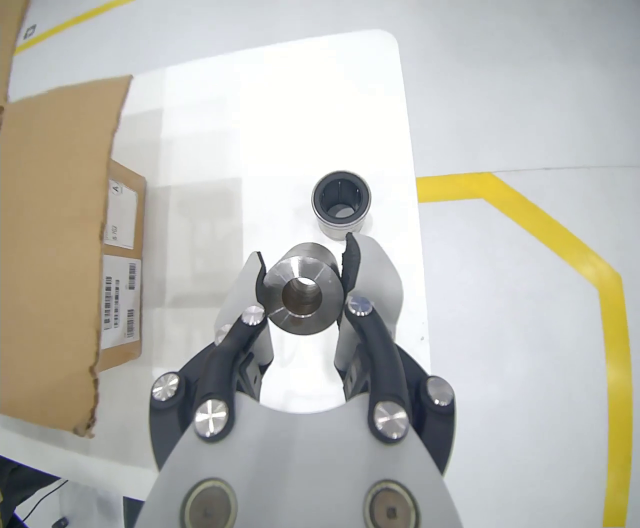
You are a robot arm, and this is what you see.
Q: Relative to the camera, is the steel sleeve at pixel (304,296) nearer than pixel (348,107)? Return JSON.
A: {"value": true}
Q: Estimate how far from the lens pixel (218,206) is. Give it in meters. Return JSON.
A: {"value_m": 0.299}
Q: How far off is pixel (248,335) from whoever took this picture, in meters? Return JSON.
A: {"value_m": 0.084}
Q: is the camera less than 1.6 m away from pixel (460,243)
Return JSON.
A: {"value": true}
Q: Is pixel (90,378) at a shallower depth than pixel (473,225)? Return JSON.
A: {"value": true}
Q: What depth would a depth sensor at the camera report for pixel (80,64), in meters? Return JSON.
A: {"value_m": 1.271}
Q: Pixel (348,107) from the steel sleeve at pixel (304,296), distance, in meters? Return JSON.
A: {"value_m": 0.274}
